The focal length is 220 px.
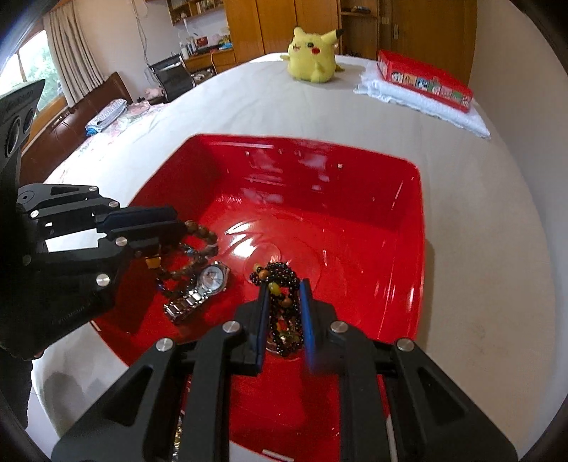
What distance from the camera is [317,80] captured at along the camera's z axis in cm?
44.3

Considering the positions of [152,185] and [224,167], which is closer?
[152,185]

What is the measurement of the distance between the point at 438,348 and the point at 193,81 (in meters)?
2.48

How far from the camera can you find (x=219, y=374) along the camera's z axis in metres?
0.06

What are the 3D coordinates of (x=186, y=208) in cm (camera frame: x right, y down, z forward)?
(-11.8, -2.9, 24.0)

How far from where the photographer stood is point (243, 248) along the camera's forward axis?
0.688 ft

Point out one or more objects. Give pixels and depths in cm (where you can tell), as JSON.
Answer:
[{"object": "cloth-covered table", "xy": [248, 99], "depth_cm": 42.1}, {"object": "yellow plush toy", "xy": [314, 53], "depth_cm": 37.6}, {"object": "curtained window", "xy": [64, 53]}]

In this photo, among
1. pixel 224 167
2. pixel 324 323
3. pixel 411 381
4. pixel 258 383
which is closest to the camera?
pixel 411 381

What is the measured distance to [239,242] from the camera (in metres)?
0.21

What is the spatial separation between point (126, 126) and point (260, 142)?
2003 mm

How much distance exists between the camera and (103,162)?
0.39 m

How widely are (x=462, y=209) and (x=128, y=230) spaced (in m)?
0.33

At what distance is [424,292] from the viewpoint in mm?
162

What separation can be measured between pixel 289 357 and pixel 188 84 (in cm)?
243.7

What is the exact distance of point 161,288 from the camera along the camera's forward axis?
0.617ft

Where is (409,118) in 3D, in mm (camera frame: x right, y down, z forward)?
(246, -226, 336)

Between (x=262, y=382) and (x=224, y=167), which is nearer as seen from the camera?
(x=262, y=382)

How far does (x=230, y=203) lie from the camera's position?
0.806 ft
